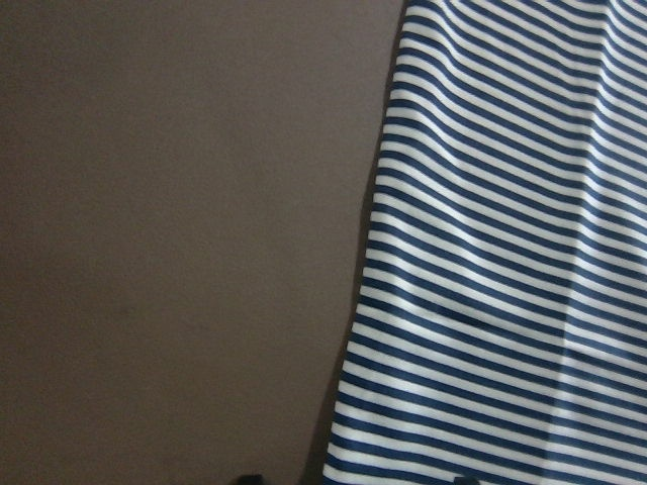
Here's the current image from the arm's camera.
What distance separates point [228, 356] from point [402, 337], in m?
I get 0.06m.
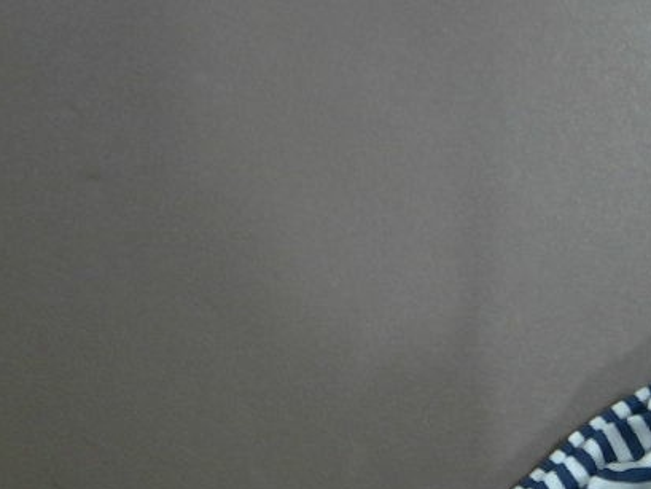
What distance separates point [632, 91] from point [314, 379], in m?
I get 0.10m.
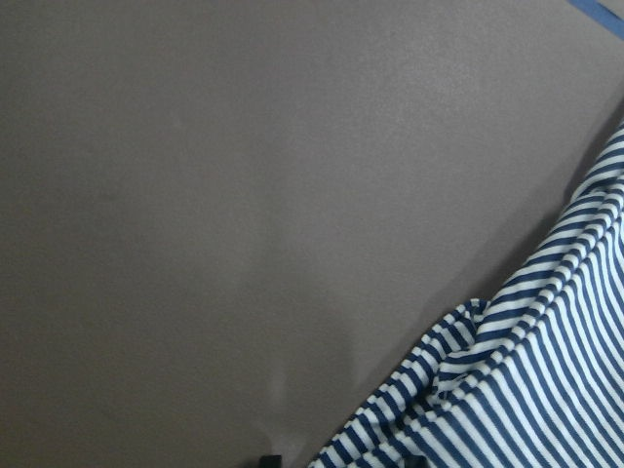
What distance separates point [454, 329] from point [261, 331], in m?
I get 0.07m.
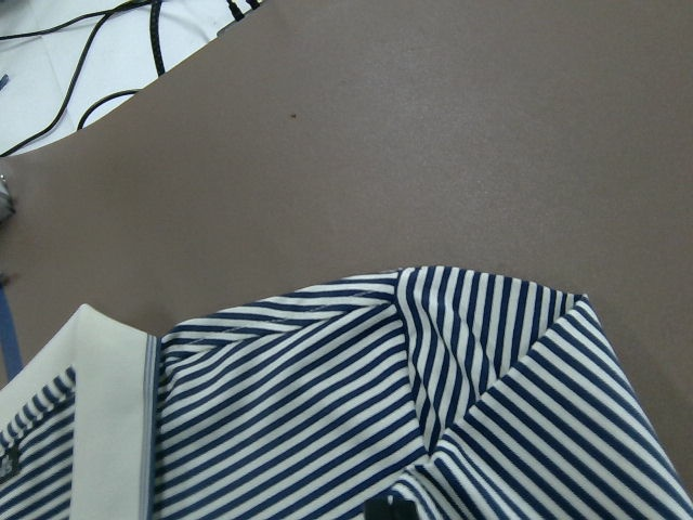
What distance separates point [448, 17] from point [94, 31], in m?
I get 0.39m.
